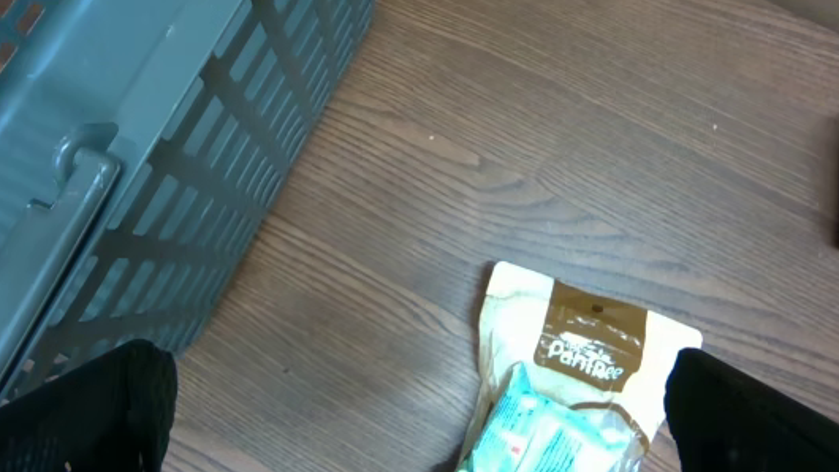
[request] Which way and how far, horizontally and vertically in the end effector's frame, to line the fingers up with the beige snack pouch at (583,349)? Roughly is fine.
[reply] Right 12 cm, down 18 cm
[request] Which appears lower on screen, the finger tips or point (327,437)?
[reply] Point (327,437)
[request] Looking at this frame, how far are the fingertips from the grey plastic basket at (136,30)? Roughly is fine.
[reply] 44 cm
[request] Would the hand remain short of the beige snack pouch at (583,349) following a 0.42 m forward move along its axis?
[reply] Nope
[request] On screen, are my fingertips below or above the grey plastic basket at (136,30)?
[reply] Below
